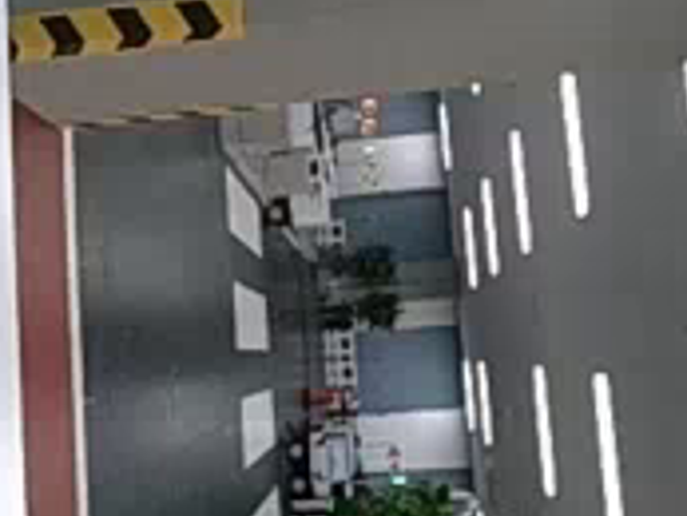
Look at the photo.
Input: Could you estimate how far point (395, 244) is from the camera?
Output: Around 12.08 m
Input: How far away from the viewer does point (315, 319) sit?
Output: Around 12.05 m
Input: In terms of depth, which comes first from the camera: point (637, 21) or point (295, 160)?
Output: Point (637, 21)
Input: From the camera's point of view, is point (299, 295) or point (236, 97) farther away?
Output: Point (299, 295)
Input: From where this photo was taken, how far away is point (673, 89)?
Output: Around 4.63 m
Input: need distance point (673, 89) to point (395, 244)
Output: Around 7.54 m
